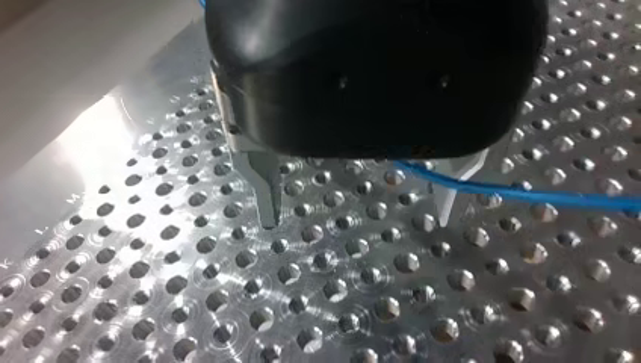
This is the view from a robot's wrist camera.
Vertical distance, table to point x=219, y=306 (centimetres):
0.0
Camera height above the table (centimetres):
14.8
